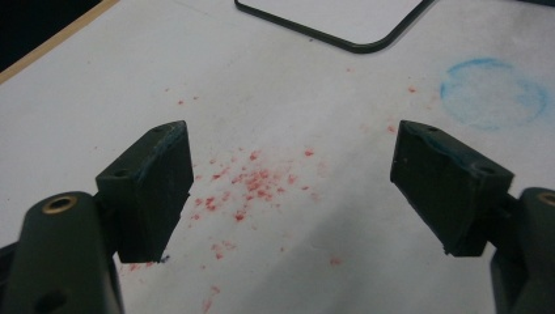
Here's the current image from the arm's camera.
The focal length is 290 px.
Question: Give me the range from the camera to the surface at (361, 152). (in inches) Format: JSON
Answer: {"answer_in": 5.9}

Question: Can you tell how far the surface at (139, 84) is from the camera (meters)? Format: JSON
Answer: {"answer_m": 0.240}

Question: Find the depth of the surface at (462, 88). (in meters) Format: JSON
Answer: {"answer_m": 0.153}

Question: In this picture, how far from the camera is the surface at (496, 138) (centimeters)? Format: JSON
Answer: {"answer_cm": 13.5}

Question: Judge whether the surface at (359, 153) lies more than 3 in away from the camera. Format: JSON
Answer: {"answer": true}

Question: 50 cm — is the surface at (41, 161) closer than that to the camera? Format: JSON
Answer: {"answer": true}

